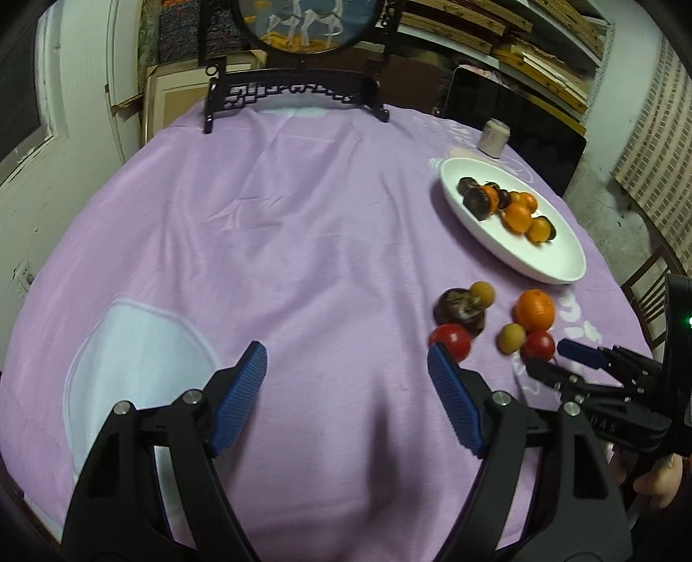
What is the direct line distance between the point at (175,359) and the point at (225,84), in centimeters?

48.8

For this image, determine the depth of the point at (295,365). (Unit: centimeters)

15.7

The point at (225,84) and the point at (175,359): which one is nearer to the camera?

point at (175,359)

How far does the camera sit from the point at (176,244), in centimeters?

20.1

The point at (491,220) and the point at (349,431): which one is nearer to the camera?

point at (349,431)

